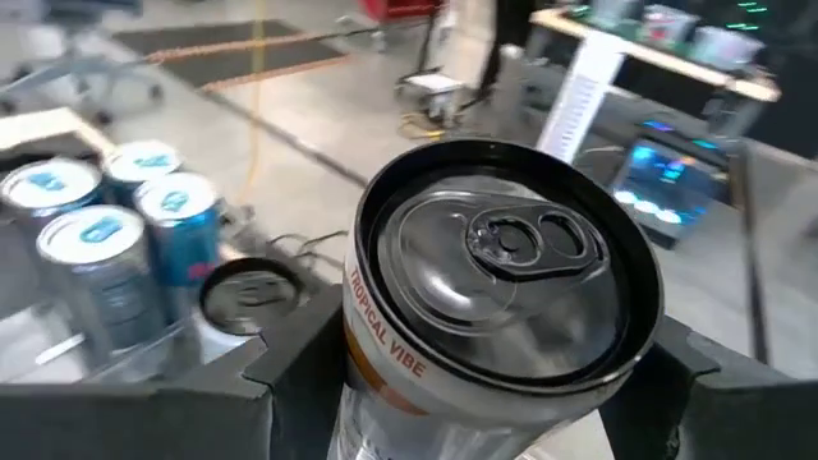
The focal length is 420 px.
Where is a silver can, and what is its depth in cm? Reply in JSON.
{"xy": [92, 243], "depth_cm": 24.7}
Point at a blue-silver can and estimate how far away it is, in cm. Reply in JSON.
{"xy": [143, 160], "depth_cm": 31.7}
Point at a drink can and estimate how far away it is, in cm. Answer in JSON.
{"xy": [504, 281], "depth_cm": 6.7}
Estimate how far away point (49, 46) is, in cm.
236.8
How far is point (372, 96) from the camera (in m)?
3.069
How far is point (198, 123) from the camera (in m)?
2.264
